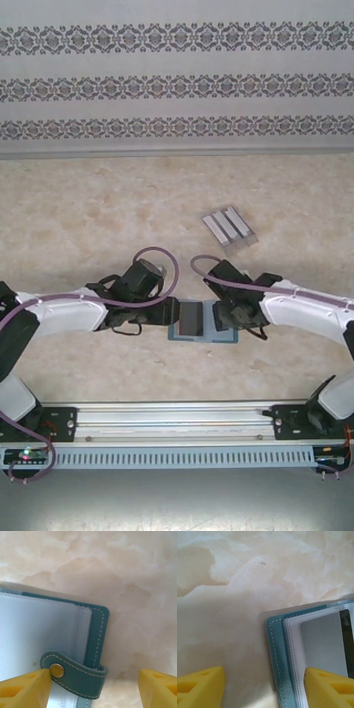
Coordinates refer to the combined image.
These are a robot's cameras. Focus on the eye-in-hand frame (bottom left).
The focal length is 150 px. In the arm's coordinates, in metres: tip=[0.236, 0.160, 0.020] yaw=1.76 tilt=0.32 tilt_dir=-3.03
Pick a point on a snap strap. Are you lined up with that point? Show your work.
Snap strap: at (73, 672)
Where the gripper would land: (95, 675)
Gap right in the image ~ -0.013 m
Gap up in the image ~ 0.003 m
Image right, in the arm's axes = (cos(yaw), sin(yaw)) = (cos(1.76), sin(1.76)) = (-0.188, 0.982)
Image up, in the arm's axes = (-sin(yaw), cos(yaw)) = (-0.982, -0.188)
Move = gap right * image right + gap up * image up = -0.013 * (-0.188, 0.982) + 0.003 * (-0.982, -0.188) = (-0.001, -0.013) m
Goal = tip + move = (0.236, 0.160) + (-0.001, -0.013) = (0.235, 0.147) m
Distance to move = sqrt((-0.001)**2 + (-0.013)**2) = 0.013 m
Lined up (within 0.02 m)? 0.013 < 0.02, so yes
